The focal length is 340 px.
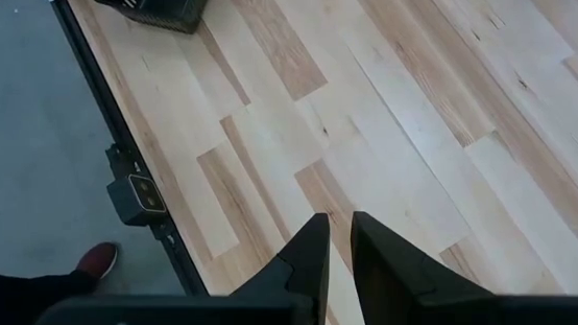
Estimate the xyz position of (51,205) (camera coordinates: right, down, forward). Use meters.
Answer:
(-0.909, 0.165, 1.344)

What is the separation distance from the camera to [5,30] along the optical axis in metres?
1.55

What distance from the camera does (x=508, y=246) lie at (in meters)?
0.34

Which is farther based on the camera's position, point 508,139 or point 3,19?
point 3,19

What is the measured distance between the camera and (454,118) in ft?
1.22

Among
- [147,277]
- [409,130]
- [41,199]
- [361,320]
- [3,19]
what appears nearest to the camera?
[361,320]

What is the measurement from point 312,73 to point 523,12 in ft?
0.86

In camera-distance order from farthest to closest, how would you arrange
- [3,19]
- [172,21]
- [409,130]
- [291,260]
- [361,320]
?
[3,19]
[172,21]
[409,130]
[361,320]
[291,260]

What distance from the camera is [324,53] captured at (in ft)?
1.33

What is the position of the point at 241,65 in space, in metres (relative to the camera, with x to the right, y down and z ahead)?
(-0.056, -0.117, 0.416)

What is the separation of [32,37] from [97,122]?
526 millimetres

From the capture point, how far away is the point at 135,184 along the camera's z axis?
0.35m

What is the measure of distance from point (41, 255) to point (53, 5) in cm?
117.7

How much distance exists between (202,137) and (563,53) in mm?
427

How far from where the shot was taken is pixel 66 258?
50.77 inches

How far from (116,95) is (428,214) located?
1.281 feet

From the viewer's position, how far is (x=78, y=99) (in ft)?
4.69

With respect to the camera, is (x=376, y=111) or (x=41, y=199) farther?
(x=41, y=199)

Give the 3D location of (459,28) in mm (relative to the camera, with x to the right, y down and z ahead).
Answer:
(203, -159, 393)

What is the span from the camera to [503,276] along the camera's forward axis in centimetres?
32.9

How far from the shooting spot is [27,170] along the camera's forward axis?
54.68 inches

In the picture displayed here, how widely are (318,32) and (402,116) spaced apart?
0.471ft

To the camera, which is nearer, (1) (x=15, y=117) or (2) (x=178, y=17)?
(2) (x=178, y=17)
